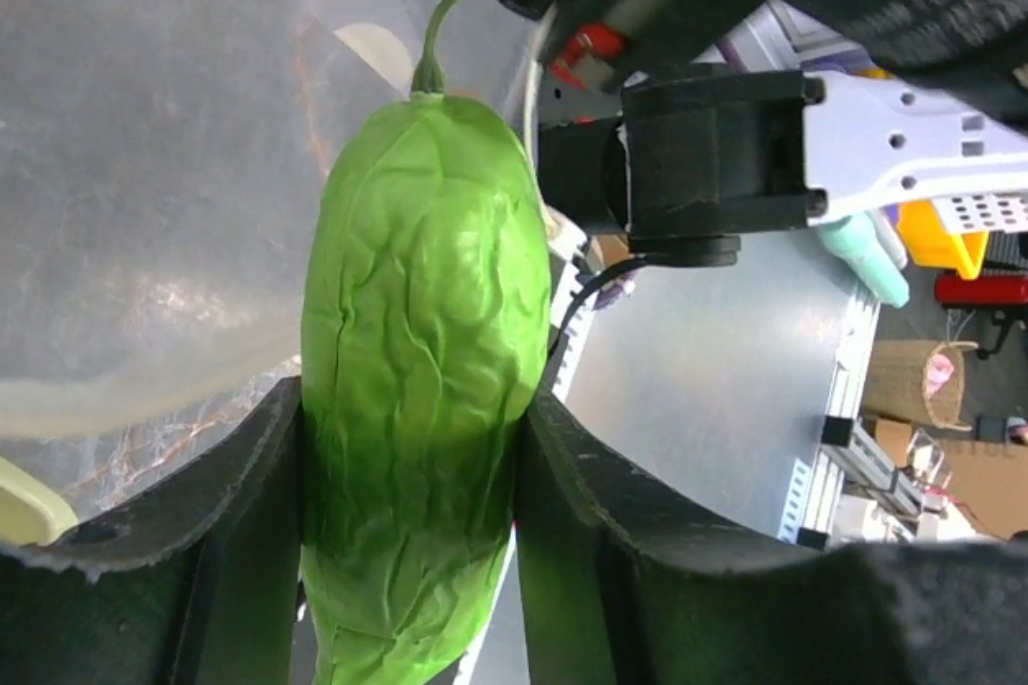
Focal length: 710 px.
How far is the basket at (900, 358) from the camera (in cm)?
266.7
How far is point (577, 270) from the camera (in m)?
0.440
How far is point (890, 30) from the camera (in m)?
0.103
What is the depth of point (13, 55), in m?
0.245
